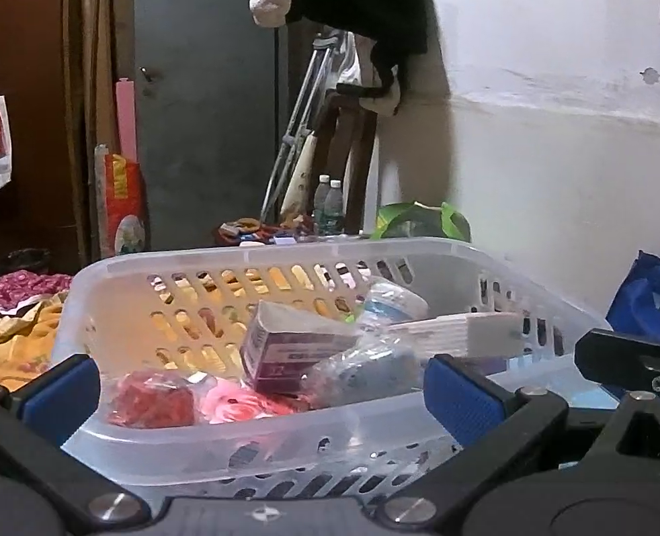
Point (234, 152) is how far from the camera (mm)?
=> 2608 mm or so.
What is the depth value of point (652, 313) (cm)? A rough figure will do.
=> Depth: 63 cm.
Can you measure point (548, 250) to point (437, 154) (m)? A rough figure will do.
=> I'd say 0.47 m.
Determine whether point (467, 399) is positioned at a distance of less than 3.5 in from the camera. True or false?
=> false
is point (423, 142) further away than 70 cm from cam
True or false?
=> true
